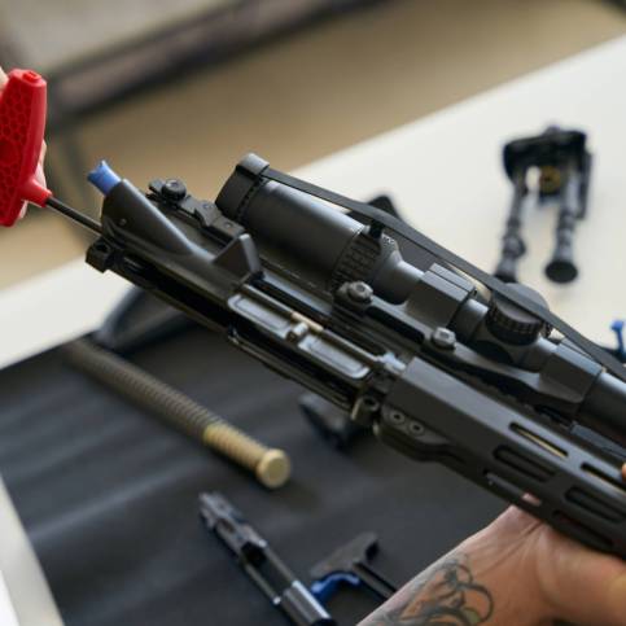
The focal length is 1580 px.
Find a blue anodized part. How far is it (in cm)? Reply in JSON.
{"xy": [332, 585], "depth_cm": 118.5}
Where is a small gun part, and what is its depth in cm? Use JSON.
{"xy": [180, 412], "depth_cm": 132.0}
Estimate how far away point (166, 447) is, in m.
1.32
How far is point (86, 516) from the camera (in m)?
1.28
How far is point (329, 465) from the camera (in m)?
1.27
